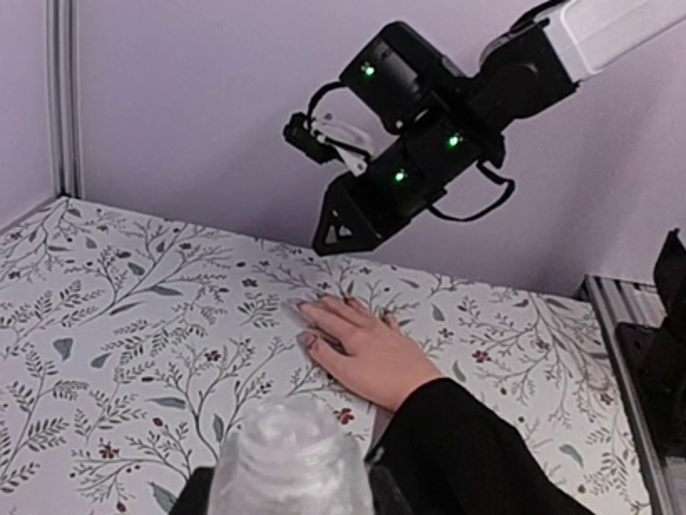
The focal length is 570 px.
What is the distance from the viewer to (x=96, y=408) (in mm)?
404

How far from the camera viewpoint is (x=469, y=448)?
368 millimetres

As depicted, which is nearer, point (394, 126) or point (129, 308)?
point (394, 126)

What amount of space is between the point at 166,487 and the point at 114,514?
4.1 cm

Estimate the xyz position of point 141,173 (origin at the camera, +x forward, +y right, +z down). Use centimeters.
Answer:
(75.2, -28.0, -11.5)

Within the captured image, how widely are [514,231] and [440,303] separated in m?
0.17

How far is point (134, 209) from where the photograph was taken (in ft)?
2.56

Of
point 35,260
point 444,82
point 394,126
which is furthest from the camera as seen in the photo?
point 35,260

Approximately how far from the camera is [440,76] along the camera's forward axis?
1.341 feet

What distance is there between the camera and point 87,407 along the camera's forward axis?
0.41 m

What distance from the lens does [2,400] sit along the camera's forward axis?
38.6cm

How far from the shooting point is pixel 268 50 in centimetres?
64.6

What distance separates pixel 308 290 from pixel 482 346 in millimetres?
189

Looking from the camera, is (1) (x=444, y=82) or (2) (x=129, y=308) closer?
(1) (x=444, y=82)

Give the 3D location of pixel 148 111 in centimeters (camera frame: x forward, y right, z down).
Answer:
(70.8, -25.8, -19.3)

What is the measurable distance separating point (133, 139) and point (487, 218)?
48.2 centimetres

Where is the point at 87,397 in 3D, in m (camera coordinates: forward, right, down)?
(0.414, -0.200, 0.115)

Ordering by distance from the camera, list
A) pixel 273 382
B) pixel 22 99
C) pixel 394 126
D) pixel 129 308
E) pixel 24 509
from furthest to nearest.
pixel 22 99 > pixel 129 308 > pixel 273 382 > pixel 394 126 > pixel 24 509

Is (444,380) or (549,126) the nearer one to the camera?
(444,380)

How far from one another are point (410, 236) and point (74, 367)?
44.5 cm

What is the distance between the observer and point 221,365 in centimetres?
47.6

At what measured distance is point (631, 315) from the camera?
2.062 ft

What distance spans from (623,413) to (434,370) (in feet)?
0.62
